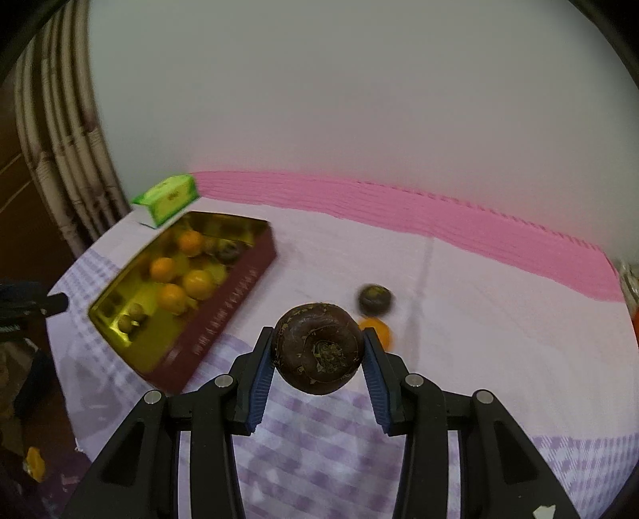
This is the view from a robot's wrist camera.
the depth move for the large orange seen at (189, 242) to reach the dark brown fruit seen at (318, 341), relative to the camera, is closer
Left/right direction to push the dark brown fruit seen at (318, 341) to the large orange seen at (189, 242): left.
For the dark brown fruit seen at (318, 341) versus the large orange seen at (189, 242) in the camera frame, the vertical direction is down.
